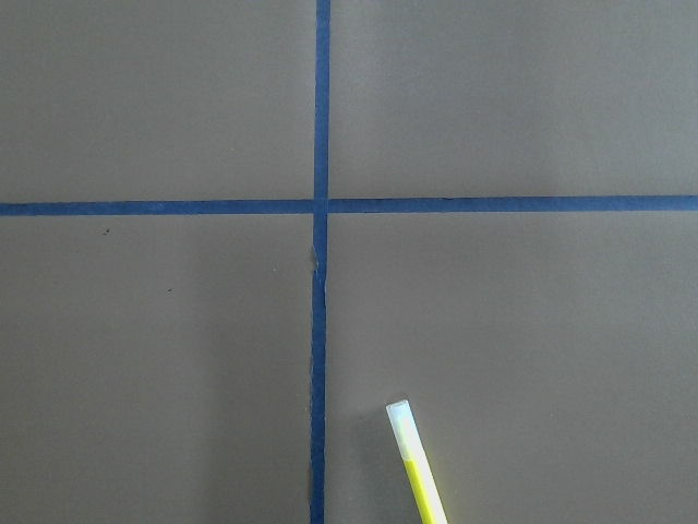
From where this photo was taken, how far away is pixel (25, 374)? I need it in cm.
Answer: About 37.2 centimetres from the camera.
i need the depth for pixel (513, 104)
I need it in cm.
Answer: 34.5 centimetres or so.
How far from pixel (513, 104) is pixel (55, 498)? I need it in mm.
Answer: 431 millimetres or so.
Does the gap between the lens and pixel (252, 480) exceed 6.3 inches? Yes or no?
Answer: Yes
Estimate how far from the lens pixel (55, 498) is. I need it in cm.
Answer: 36.5 centimetres or so.
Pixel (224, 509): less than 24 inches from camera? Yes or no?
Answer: Yes
